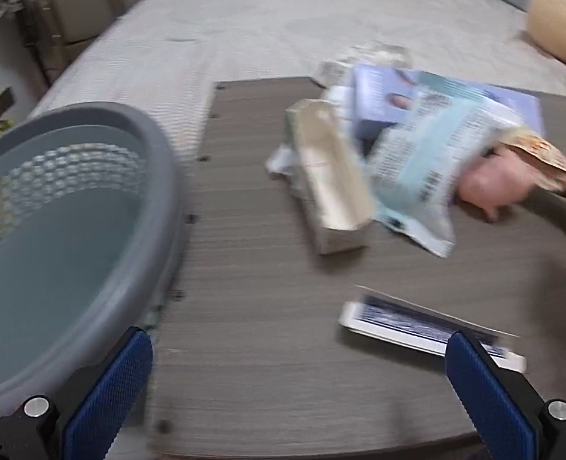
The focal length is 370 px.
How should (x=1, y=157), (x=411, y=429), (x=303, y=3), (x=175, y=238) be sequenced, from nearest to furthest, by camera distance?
(x=411, y=429) < (x=175, y=238) < (x=1, y=157) < (x=303, y=3)

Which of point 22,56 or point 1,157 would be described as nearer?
point 1,157

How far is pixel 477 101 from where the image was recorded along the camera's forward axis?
20.3 centimetres

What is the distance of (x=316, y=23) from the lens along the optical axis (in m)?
0.68

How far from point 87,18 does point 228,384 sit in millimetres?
1369

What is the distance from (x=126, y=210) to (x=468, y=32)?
817mm

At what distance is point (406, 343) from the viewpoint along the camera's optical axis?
0.15 meters

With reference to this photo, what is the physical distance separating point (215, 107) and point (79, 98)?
392 millimetres

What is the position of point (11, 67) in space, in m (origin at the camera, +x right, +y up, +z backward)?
(-1.239, 0.729, -1.203)

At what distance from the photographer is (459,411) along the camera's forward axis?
0.468 feet

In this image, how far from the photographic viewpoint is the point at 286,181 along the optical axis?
9.58 inches

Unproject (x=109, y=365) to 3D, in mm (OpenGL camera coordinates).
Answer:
(-46, -36, -85)

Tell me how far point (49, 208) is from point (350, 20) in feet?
2.29

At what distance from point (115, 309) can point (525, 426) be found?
16.0cm

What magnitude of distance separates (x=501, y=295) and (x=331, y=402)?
113 mm

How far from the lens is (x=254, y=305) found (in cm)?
18.7

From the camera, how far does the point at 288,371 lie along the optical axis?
164 mm

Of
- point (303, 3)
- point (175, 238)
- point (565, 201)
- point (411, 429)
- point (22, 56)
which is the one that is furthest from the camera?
point (22, 56)

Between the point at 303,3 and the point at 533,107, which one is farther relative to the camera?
the point at 303,3

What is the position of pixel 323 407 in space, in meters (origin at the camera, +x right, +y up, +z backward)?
(0.018, -0.080, -0.152)

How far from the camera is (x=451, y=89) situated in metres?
0.21

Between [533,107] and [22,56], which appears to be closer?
[533,107]

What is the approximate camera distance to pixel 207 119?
0.30 m
